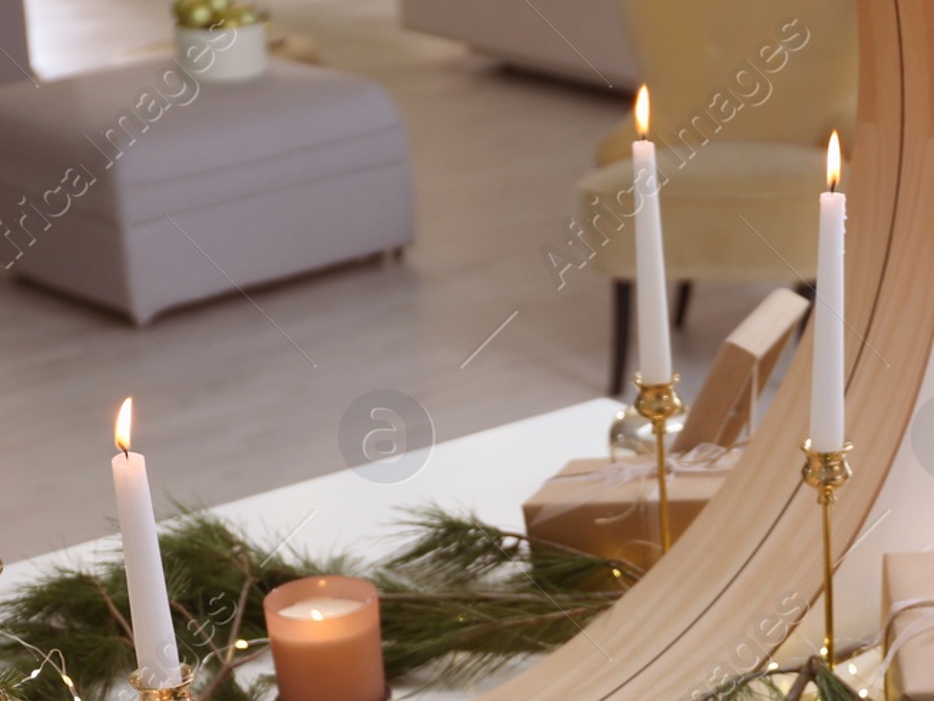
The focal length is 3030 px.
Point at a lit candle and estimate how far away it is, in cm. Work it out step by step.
Position in the image: (830, 314)
Edges: (828, 452), (837, 132)
Size in pixels = √((837 - 828)² + (452 - 132)²) = 320 px
Real size ≈ 19.8 cm
Distance = focal length · real size / size in pixels = 3030 · 19.8 / 320 = 187.5 cm
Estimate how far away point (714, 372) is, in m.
2.113
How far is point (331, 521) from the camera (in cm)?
193.3
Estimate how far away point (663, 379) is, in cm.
205.1
